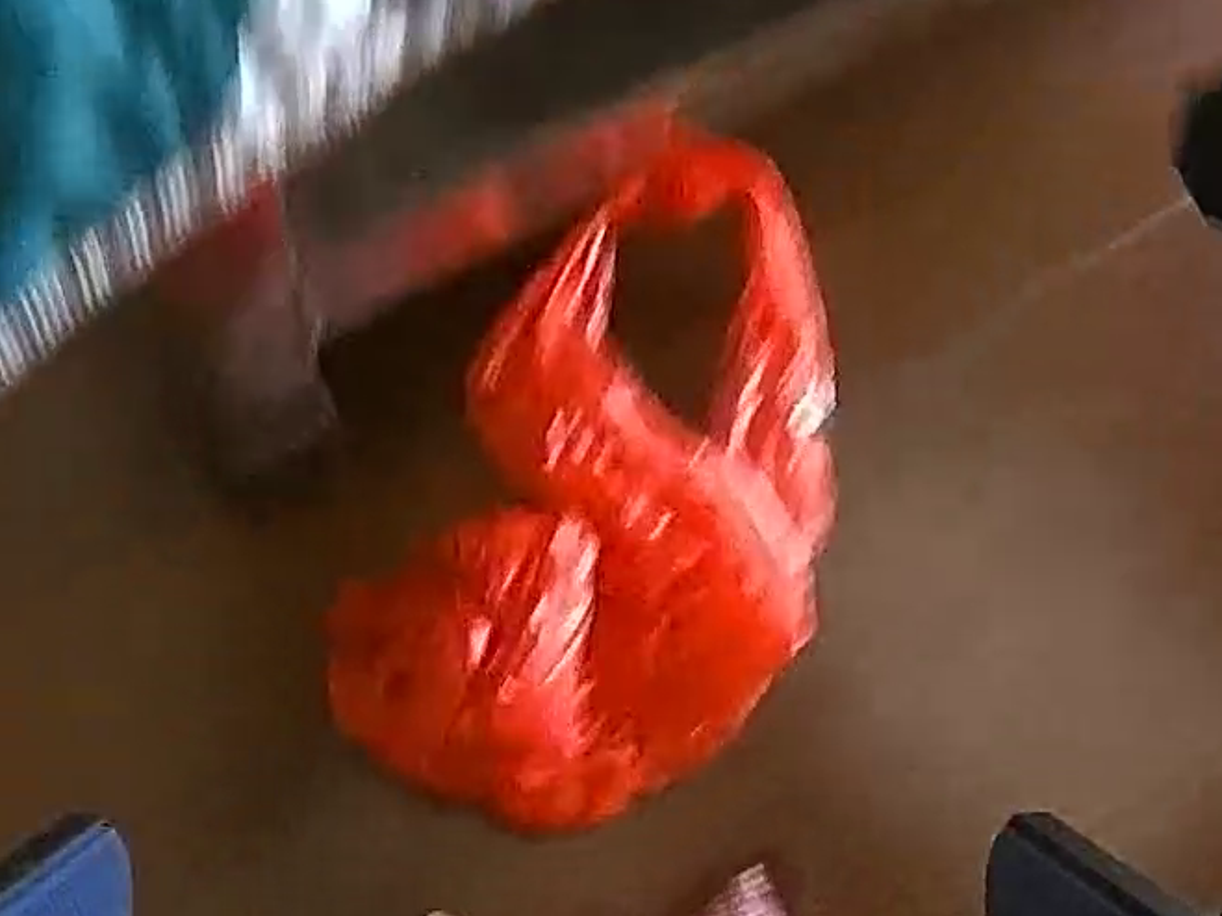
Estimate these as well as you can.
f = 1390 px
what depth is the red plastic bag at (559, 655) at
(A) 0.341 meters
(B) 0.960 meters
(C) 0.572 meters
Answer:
A
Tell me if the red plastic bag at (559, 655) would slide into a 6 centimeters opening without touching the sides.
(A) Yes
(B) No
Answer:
B
